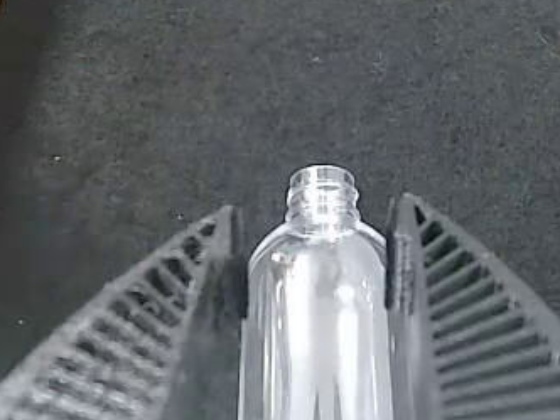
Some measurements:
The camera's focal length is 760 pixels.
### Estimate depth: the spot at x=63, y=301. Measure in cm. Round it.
about 24 centimeters

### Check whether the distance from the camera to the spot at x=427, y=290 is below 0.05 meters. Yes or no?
no

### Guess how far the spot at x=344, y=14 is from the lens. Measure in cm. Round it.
about 27 centimeters

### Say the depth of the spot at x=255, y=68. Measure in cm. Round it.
about 27 centimeters

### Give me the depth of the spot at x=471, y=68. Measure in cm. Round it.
about 25 centimeters

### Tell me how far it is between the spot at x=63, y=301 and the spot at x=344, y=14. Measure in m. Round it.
about 0.14 meters

